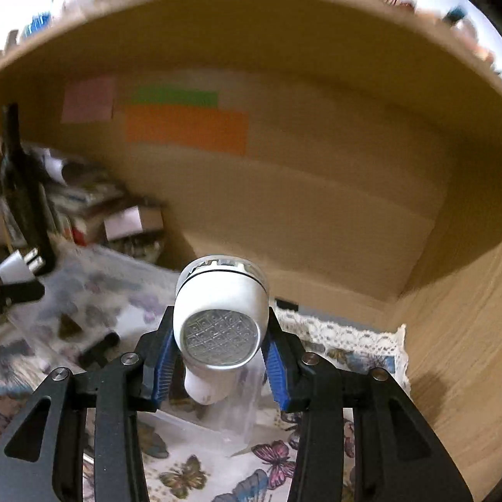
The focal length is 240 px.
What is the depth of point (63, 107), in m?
0.343
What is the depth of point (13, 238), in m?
0.268
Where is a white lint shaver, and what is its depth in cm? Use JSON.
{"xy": [220, 324], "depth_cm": 9.0}
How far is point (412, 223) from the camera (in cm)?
26.4
